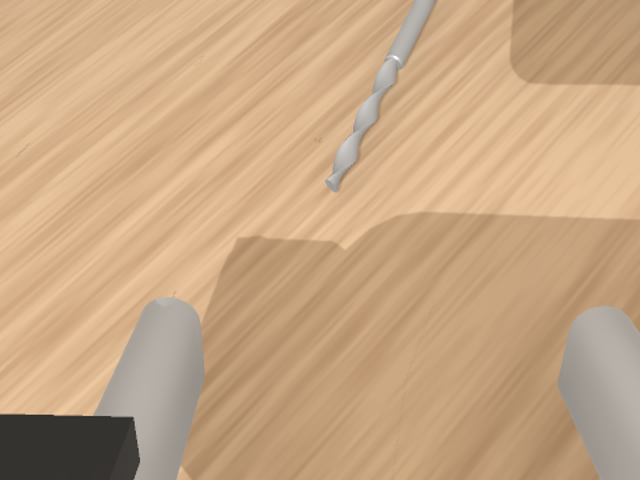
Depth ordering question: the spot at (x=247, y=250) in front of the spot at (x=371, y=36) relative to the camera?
Yes

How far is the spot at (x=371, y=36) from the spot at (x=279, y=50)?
Approximately 2.4 centimetres

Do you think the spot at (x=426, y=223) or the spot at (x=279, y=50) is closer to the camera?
The spot at (x=426, y=223)

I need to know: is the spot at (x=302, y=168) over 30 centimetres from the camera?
No

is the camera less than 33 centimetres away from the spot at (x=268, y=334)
Yes

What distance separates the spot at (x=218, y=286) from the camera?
Approximately 14.3 centimetres

